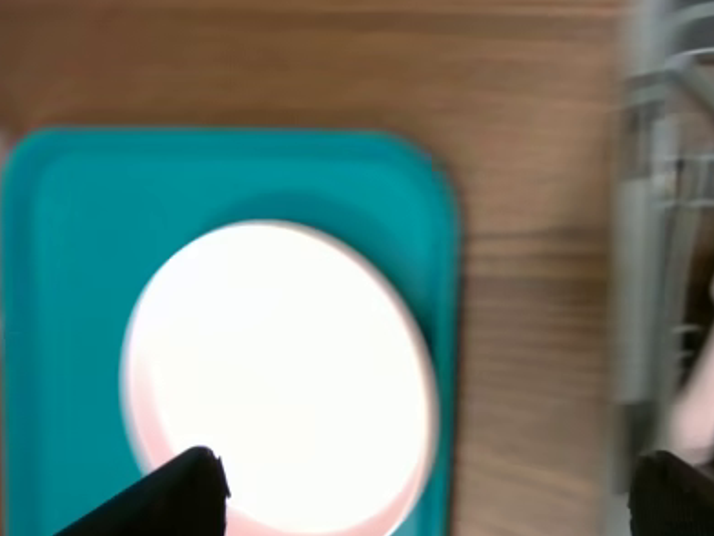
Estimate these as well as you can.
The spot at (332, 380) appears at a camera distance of 319 mm.
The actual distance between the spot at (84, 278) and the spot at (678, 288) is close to 346 mm.
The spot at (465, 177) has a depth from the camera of 284 mm.
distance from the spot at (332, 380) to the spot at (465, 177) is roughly 127 mm
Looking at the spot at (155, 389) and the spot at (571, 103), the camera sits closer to the spot at (571, 103).
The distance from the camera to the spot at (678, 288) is 245 mm.
